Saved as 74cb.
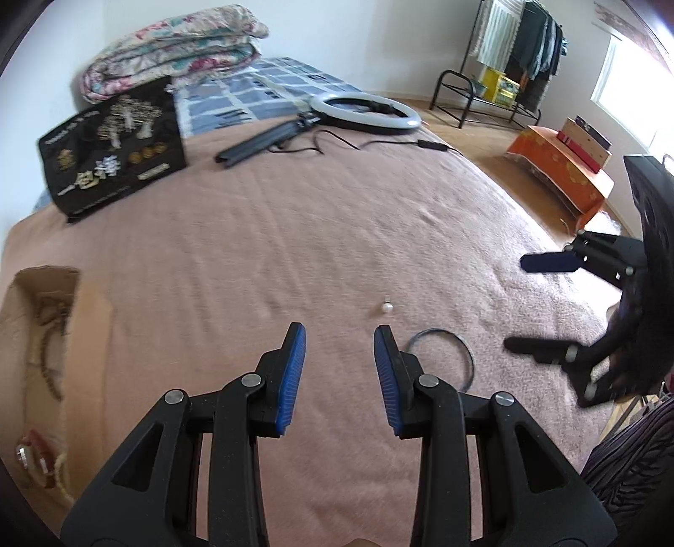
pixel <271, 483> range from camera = 13.0 centimetres
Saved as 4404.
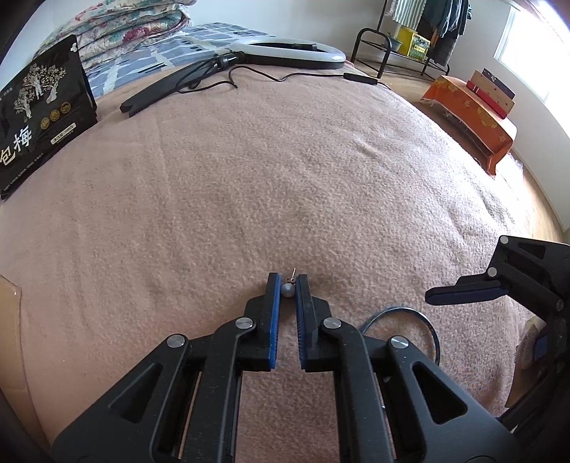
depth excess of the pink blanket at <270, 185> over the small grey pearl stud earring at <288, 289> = 4.2 centimetres
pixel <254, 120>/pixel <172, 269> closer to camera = pixel <172, 269>
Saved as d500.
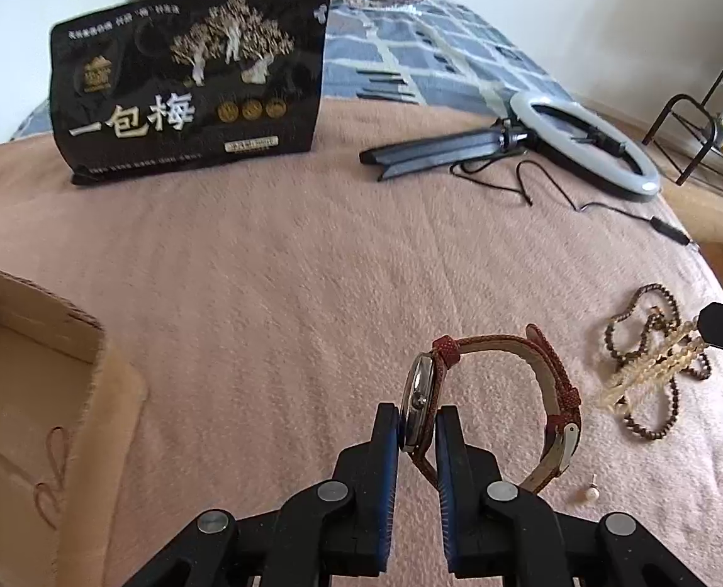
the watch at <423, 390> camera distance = 11.5 centimetres
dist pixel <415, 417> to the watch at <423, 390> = 0.9 centimetres
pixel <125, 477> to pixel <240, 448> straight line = 6.9 centimetres
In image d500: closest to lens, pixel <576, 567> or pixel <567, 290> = pixel <576, 567>
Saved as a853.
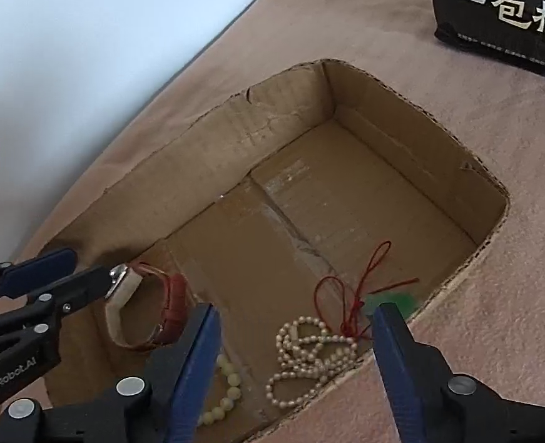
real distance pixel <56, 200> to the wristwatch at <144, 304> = 19.5 centimetres
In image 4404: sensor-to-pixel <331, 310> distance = 11.6 centimetres
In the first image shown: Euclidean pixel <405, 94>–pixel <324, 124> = 171.8 centimetres
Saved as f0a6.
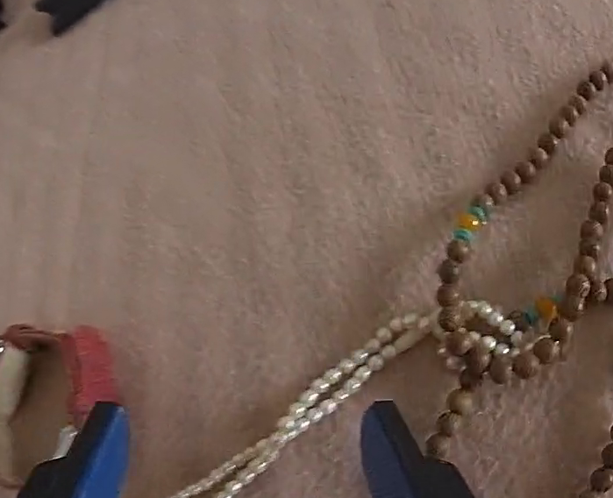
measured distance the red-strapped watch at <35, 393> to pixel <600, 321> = 18.6 centimetres
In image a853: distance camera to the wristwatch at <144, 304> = 24.9 centimetres
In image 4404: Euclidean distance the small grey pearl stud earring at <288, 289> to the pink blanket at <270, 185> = 7.8 centimetres
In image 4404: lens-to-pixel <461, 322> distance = 11.6 centimetres
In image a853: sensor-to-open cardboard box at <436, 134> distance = 19.1 centimetres
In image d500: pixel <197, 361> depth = 20.7 centimetres
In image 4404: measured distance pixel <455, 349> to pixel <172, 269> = 20.3 centimetres
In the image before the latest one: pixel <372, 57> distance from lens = 32.3 centimetres
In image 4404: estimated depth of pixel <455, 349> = 10.5 centimetres
